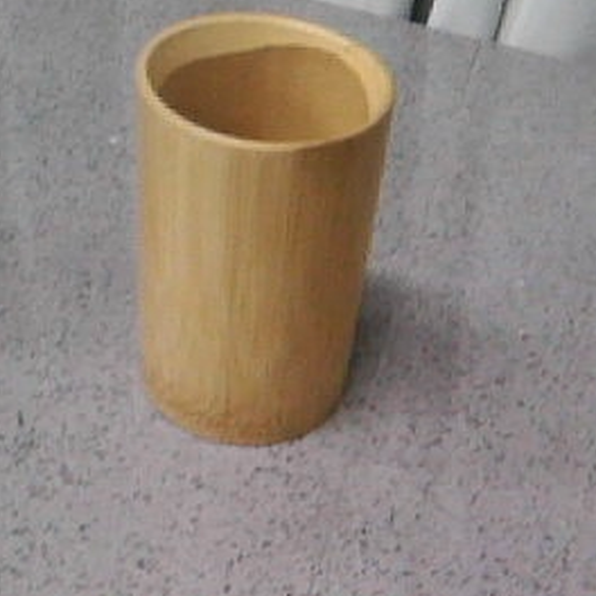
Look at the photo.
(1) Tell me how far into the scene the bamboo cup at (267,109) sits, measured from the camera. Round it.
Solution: About 15 inches from the camera.
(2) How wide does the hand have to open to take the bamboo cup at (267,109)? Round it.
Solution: Roughly 3 inches.
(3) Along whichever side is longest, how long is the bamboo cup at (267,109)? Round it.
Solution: 6 inches.
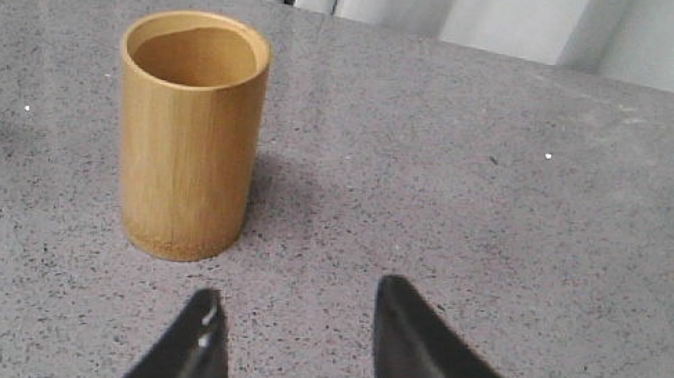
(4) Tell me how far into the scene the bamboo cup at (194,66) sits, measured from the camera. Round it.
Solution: About 16 inches from the camera.
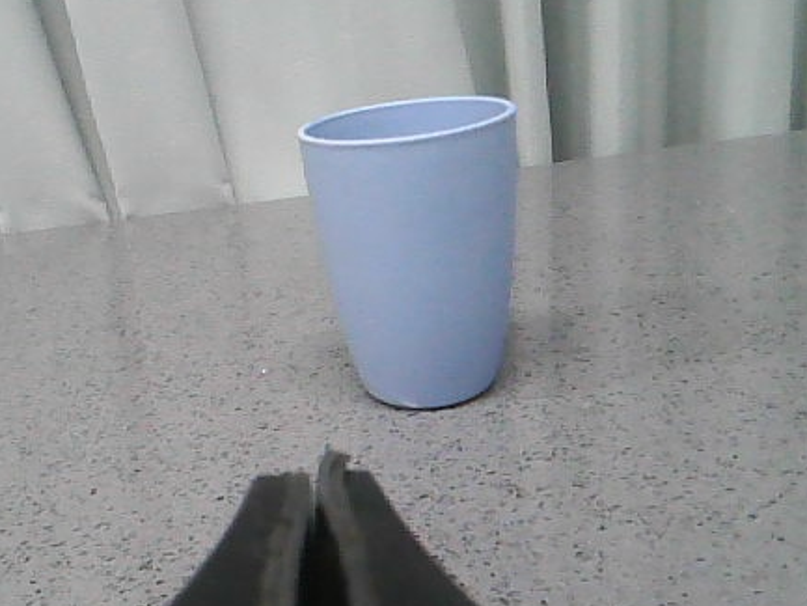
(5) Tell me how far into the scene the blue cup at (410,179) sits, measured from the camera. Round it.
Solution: About 12 inches from the camera.
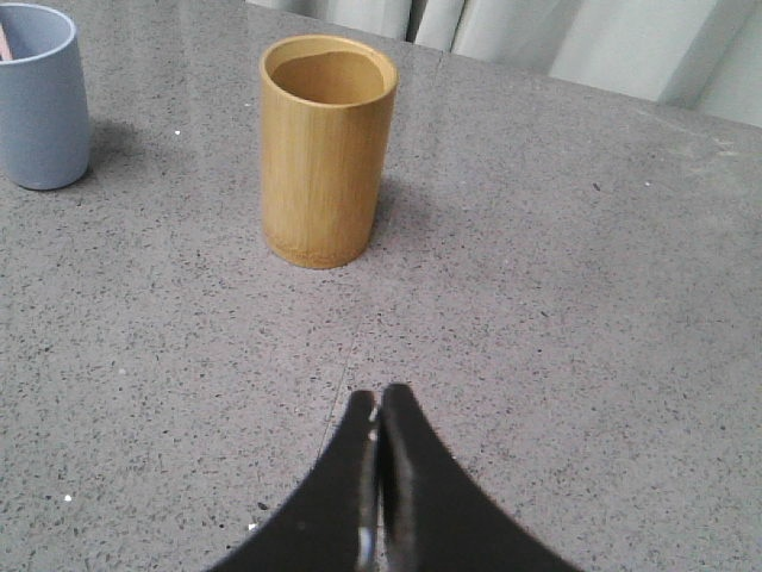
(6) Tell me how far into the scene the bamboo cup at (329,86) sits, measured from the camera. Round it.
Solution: About 15 inches from the camera.
